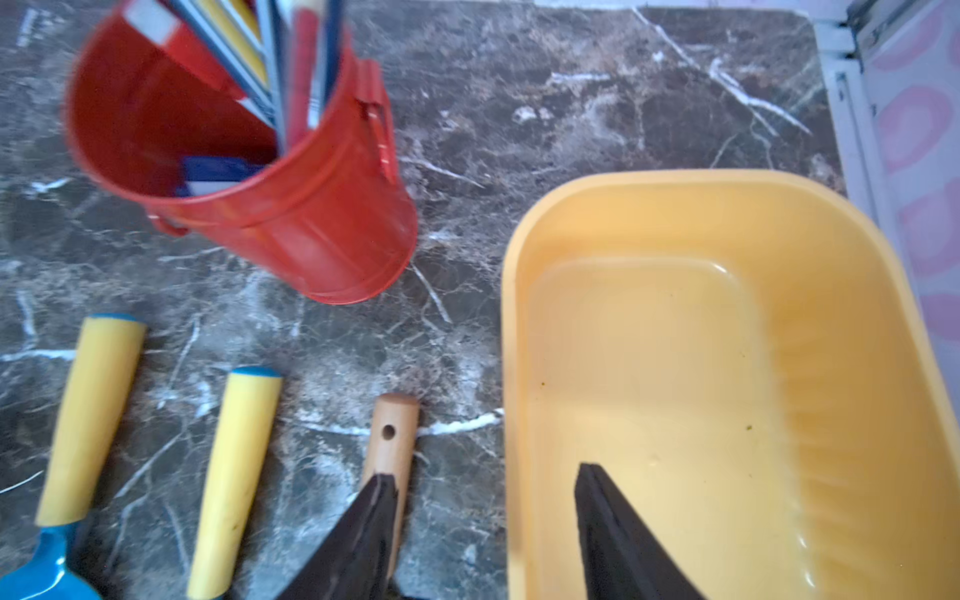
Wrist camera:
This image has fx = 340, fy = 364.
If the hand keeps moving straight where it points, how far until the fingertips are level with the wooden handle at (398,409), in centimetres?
6.5 centimetres ahead.
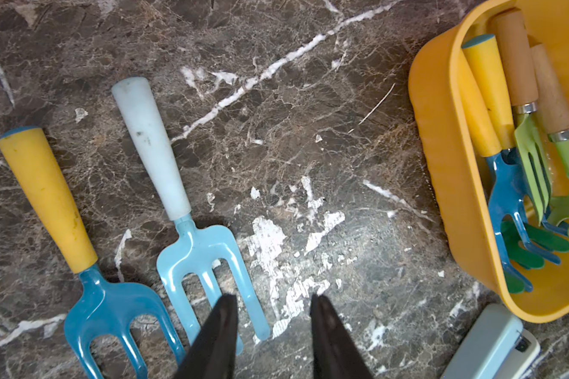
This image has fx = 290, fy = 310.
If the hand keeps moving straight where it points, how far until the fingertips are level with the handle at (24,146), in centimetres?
10.9 centimetres ahead.
